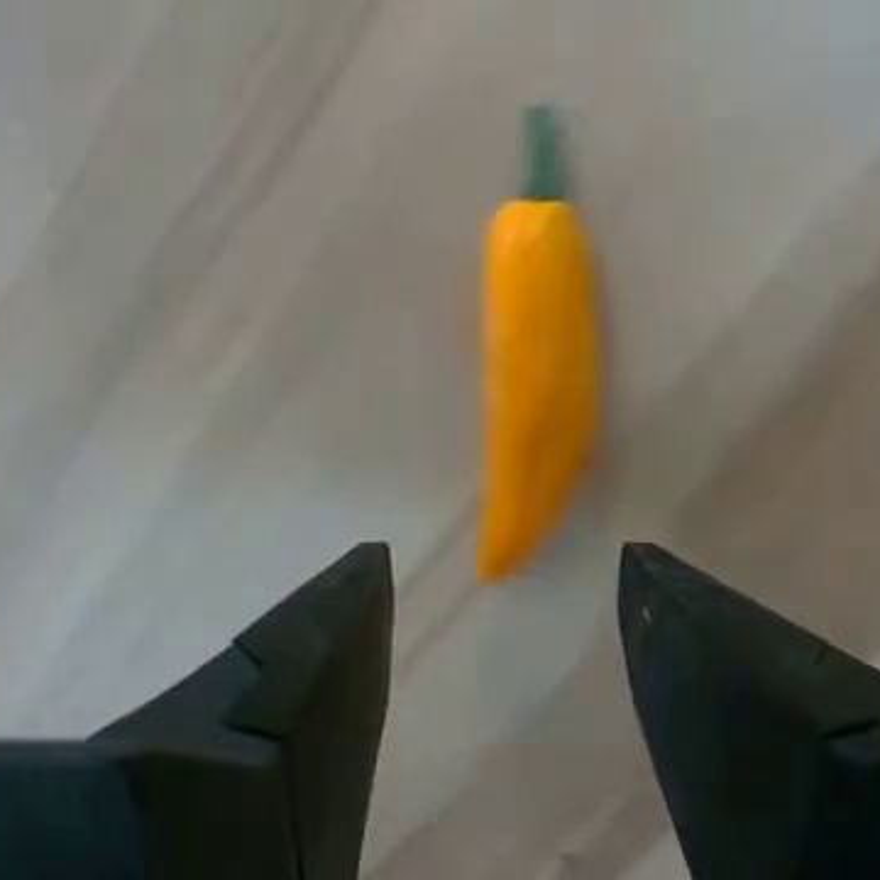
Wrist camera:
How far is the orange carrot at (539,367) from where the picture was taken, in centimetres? 10.8 cm.
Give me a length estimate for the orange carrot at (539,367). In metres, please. 0.063 m.
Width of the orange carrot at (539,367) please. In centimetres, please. 1.7 cm.
